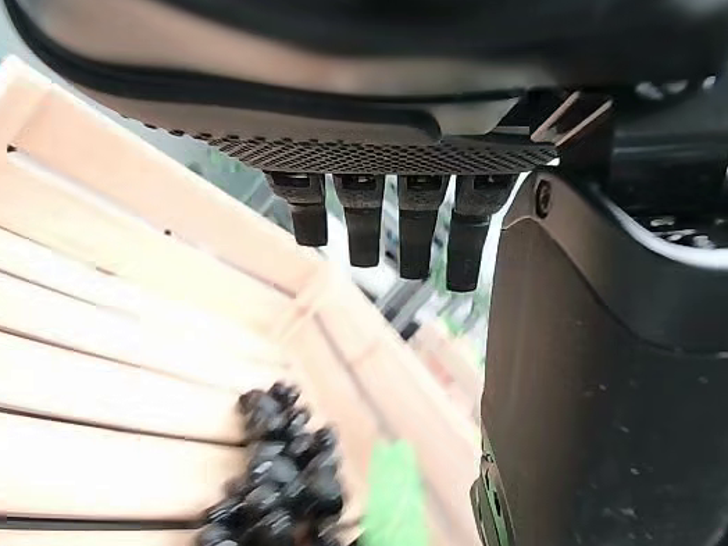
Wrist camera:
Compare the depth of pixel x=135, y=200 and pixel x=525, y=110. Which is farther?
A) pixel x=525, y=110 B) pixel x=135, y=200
B)
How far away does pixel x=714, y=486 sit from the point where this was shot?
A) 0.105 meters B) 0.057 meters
B)
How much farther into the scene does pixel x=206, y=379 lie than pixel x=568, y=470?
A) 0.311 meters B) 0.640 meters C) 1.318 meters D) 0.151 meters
A)
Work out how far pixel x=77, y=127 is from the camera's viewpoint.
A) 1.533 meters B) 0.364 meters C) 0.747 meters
B)
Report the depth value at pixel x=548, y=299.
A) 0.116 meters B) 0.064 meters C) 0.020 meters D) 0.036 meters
B)
